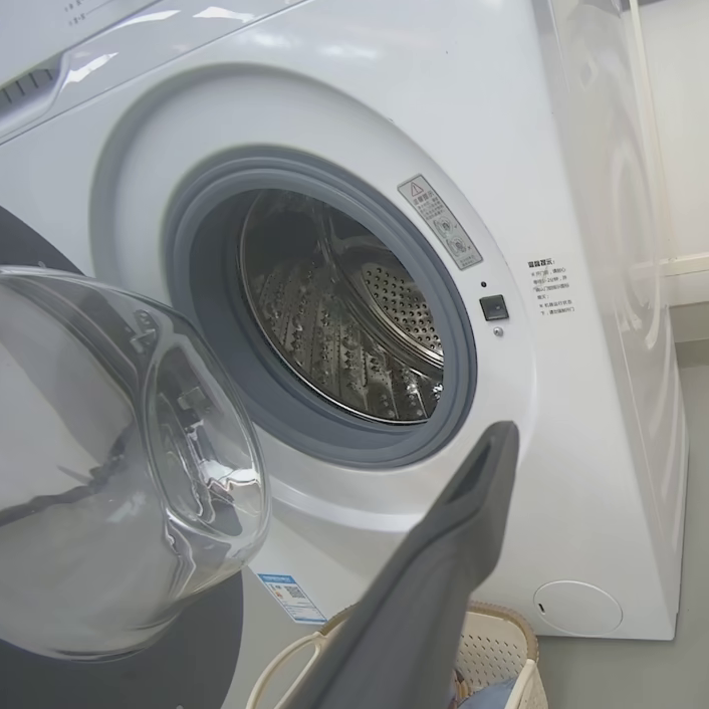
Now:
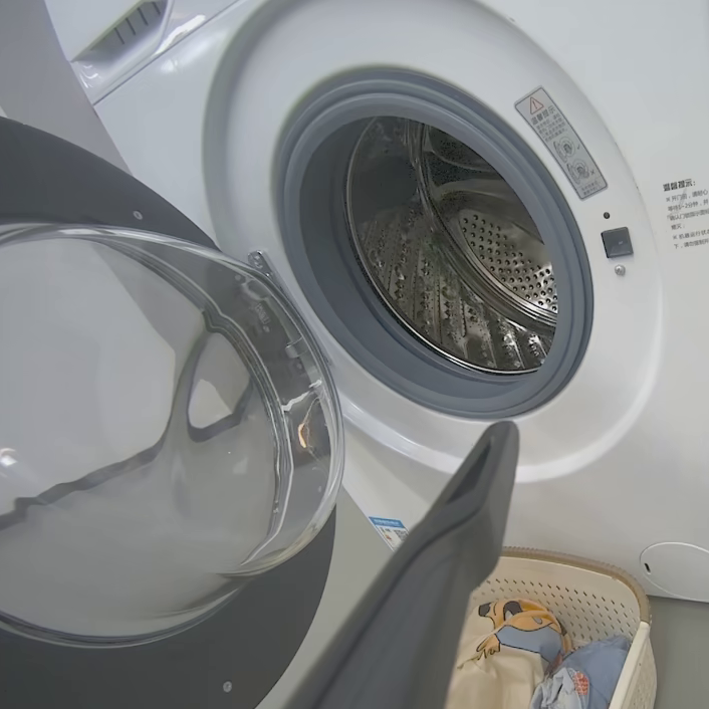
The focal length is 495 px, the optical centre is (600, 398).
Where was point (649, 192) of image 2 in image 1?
[516, 267]
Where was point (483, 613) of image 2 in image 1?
hidden
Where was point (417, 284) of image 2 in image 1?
[316, 335]
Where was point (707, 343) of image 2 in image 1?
[577, 397]
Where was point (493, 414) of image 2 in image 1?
[389, 463]
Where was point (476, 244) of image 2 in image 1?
[379, 295]
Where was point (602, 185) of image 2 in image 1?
[478, 258]
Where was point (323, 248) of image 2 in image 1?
[213, 303]
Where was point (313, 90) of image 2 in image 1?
[205, 161]
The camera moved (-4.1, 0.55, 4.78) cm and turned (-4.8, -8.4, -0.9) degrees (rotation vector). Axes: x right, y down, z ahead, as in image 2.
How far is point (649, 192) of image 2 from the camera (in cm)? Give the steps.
In image 1: (516, 267)
Lens distortion: small
Corrected for the turn = (516, 267) rotated by (4.8, 8.4, 0.9) degrees = (591, 223)
Parallax in x = 591 − 649 = -58 px
Pixels from centre = 591 − 600 = -9 px
Depth = (focal length × move right − pixels from centre × move ahead) / parallax = (495 × (-4.1) − (-9) × 4.78) / (-58) = (-2029.5 − (-43.02)) / (-58) = -1986.48 / (-58) = 34.2 cm
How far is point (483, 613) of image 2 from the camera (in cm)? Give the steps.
In image 1: hidden, so can't triangulate
Depth ≈ 57.6 cm
